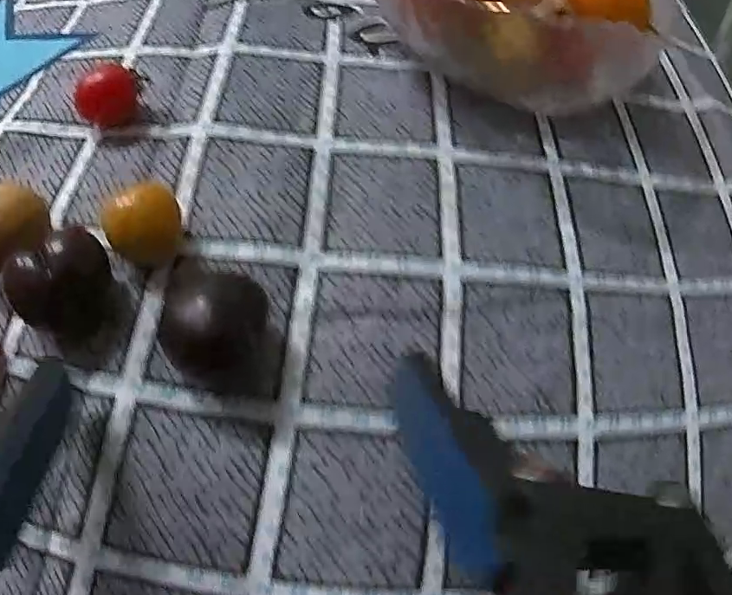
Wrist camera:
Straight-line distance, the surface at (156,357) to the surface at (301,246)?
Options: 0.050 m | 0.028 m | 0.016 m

0.050 m

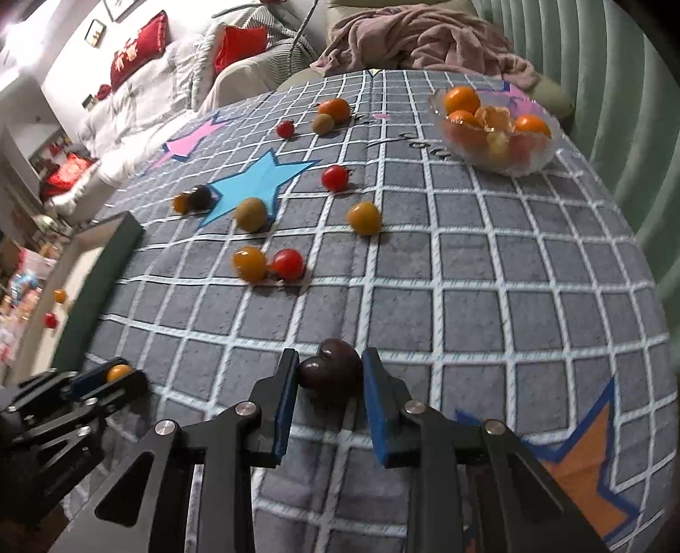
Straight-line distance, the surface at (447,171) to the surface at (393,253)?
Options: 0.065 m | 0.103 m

0.103 m

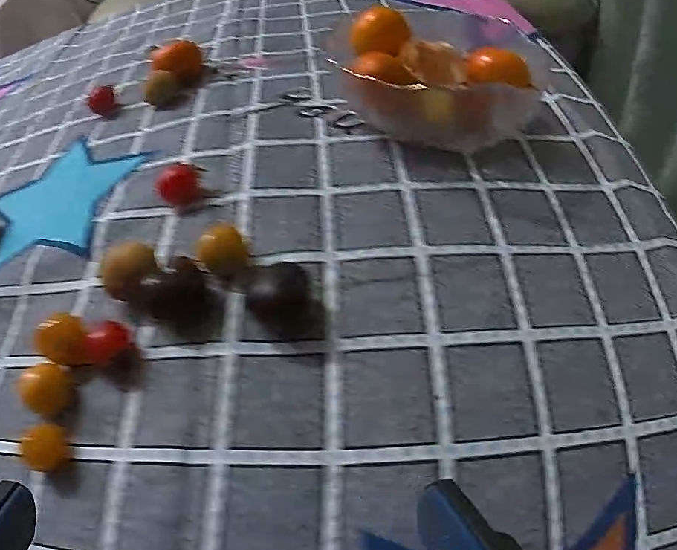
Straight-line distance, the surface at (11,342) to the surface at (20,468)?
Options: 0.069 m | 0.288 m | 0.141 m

0.069 m

